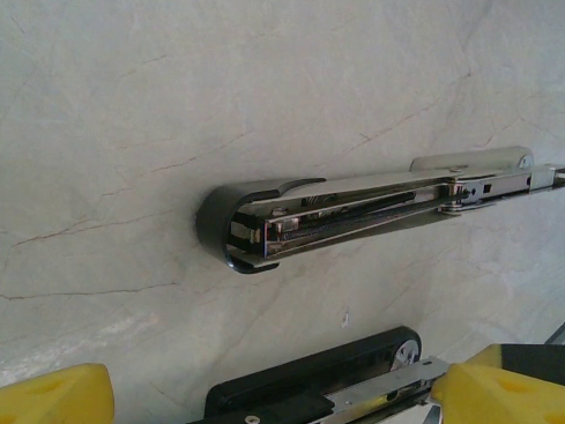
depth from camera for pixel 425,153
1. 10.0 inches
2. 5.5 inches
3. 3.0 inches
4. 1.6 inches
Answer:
1. 10.0 inches
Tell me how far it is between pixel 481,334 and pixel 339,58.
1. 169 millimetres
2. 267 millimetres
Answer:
2. 267 millimetres
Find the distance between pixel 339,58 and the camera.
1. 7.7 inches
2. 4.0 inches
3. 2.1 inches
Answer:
1. 7.7 inches
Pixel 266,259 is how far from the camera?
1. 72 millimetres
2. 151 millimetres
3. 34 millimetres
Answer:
2. 151 millimetres
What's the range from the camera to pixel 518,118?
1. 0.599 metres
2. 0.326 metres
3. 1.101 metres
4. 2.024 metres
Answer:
2. 0.326 metres
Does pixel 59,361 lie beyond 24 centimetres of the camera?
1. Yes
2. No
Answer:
2. No
